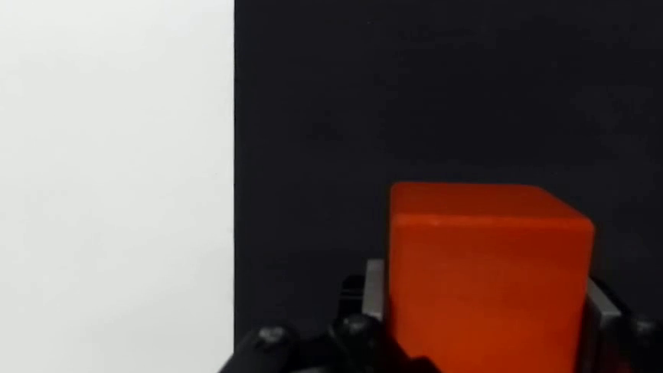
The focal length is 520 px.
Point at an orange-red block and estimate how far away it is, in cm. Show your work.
Pixel: (491, 240)
Opposite edges: (389, 286), (584, 294)
Span in pixels = √((584 - 389)² + (294 - 286)²) = 195 px
Physical span ≈ 5.3 cm
Distance from the camera = focal length × physical span / span in pixels = 520 × 5.3 / 195 = 14.1 cm
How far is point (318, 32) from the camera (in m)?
0.223
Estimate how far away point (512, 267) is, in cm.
14.0
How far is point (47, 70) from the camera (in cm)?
23.0
